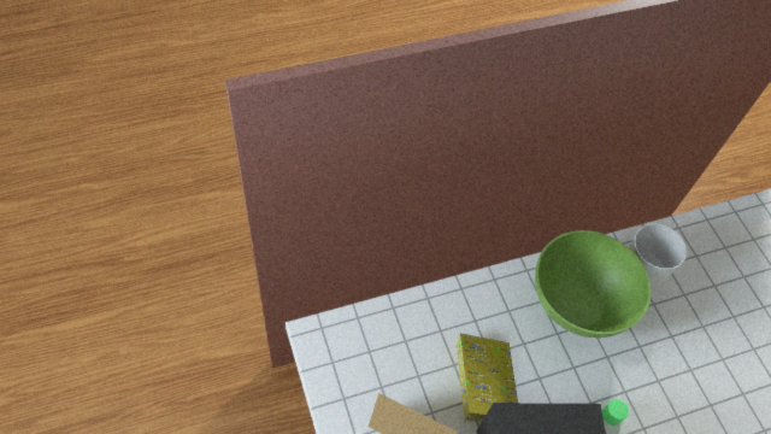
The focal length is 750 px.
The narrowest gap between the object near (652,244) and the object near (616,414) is 21.1 cm.
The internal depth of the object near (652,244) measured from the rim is 7.3 cm.
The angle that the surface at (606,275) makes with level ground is 51 degrees.
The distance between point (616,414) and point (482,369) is 20.0 cm.
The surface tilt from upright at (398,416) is 14 degrees.
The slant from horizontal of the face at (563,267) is 50 degrees.
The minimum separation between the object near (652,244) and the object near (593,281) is 0.9 cm.
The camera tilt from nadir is 32 degrees.
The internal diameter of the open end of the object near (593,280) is 16.8 cm.
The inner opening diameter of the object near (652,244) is 8.0 cm.
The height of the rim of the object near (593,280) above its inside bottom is 7.7 cm.
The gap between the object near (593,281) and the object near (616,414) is 8.9 cm.
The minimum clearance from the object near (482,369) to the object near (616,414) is 12.2 cm.
